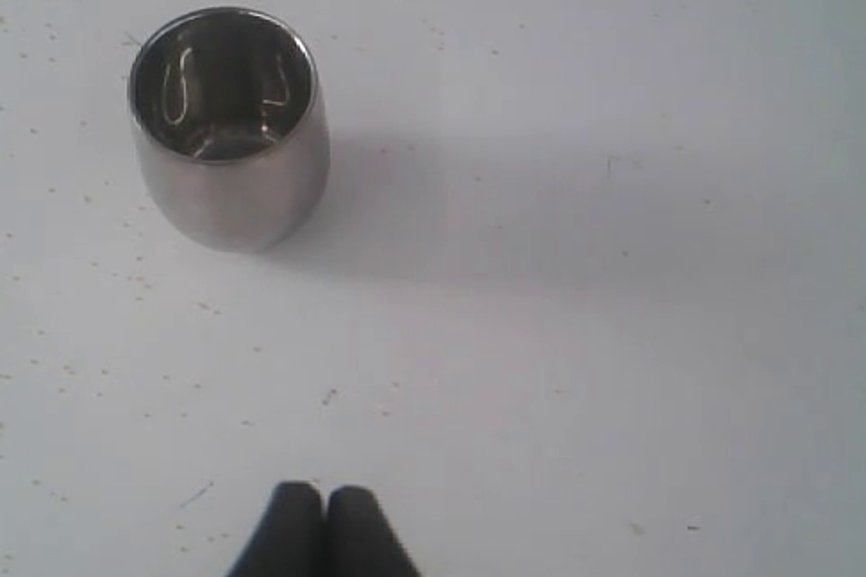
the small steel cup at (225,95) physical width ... 6.7 centimeters
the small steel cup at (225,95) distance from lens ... 35.3 centimeters
